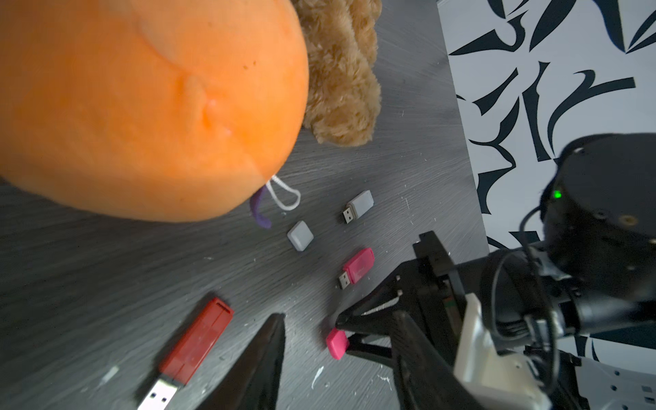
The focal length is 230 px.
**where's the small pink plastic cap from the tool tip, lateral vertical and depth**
Right: 0.1 cm, down: 9.4 cm, forward: 5.5 cm.

